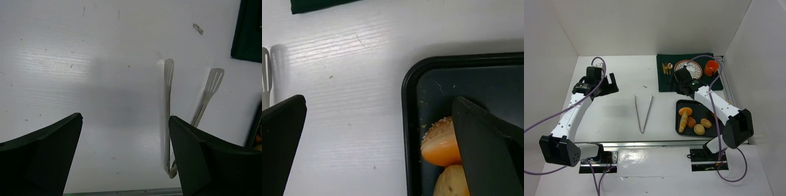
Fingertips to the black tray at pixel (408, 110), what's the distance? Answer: The black tray at pixel (408, 110) lies roughly 13.4 cm from the fingertips.
